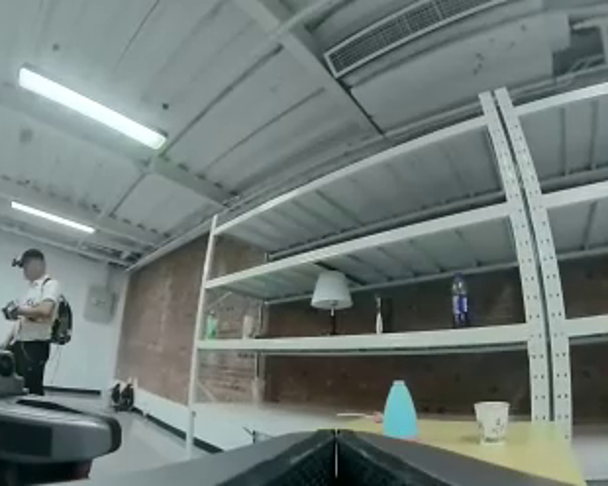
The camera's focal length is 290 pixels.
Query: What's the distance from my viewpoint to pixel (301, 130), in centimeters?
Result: 259.5 centimeters
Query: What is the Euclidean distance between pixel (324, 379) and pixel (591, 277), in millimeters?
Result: 1703 millimeters
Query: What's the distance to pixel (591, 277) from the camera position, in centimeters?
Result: 104.4 centimeters
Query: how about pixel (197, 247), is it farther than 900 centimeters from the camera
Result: No
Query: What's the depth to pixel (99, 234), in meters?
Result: 4.602 meters
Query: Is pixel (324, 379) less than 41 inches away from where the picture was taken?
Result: No
